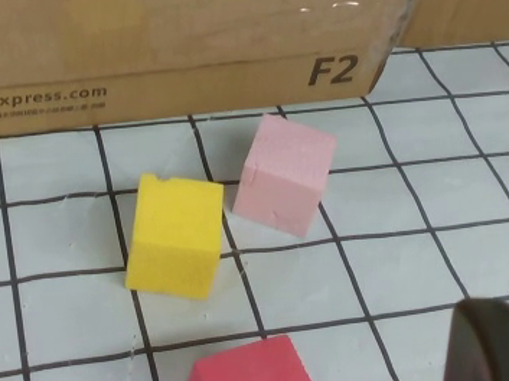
### What's the yellow cube's width? Give it in meters. Just the number.
0.037

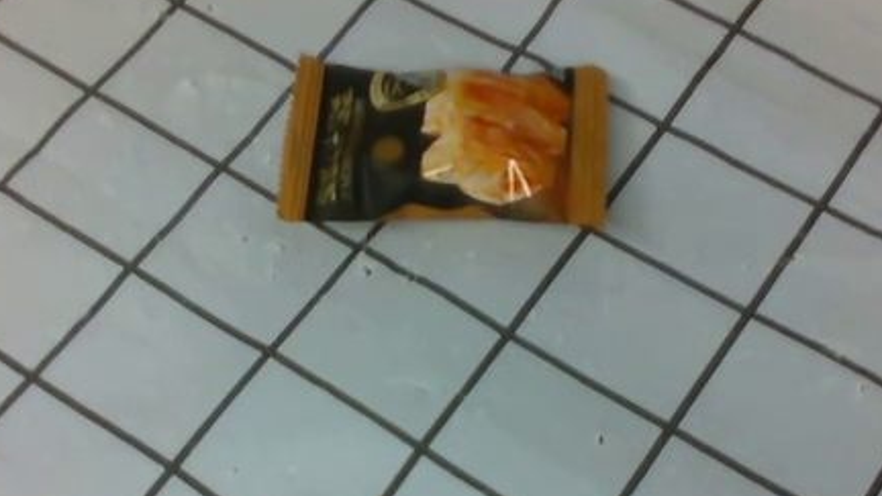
### What's the small brown snack packet's width? Give it in meters. Just the number.
0.040

